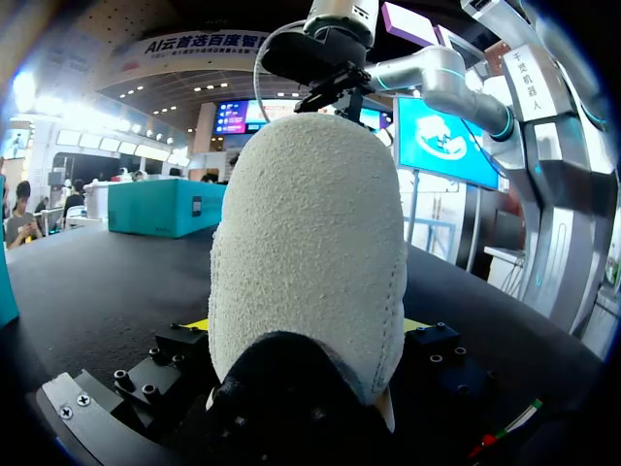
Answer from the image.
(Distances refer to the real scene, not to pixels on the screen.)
Prompt: Please give distance of the spot at pixel (212, 77) from the spot at pixel (175, 210).
Response: 23.8 feet

Prompt: From where this photo was taken, how far away is the spot at pixel (167, 339)?
Response: 0.2 feet

Prompt: Between the spot at pixel (167, 339) and the spot at pixel (202, 101), how far is it?
Response: 27.4 feet

Prompt: How far into the scene is the spot at pixel (207, 262), counting from the camera?
Response: 1.0 feet

